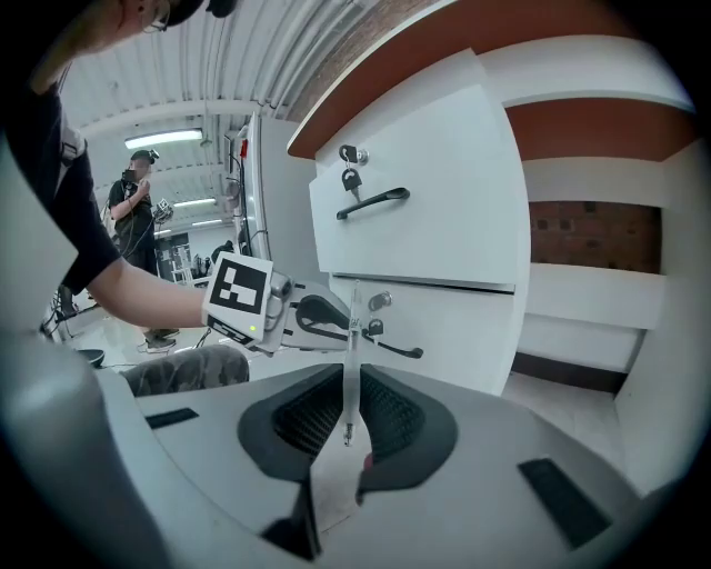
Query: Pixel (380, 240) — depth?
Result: 199 millimetres
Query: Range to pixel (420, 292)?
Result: 186 millimetres
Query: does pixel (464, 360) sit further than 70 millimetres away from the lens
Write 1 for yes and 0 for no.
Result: 1
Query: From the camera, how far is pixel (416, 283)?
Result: 193 millimetres
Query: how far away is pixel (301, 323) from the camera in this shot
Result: 217 millimetres
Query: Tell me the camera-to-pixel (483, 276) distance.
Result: 122 millimetres
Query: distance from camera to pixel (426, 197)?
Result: 145 millimetres
